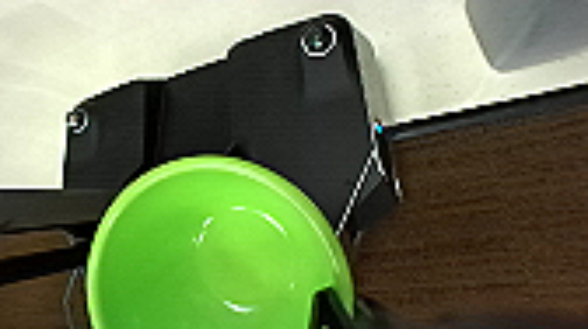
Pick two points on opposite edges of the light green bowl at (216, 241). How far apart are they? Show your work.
Actual span ≈ 11.5 cm
Edges: (96, 241), (337, 241)
Span in pixels = 337 − 96 = 241 px
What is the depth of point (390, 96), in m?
0.68
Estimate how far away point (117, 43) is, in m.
1.02
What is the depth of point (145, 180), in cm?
15.2
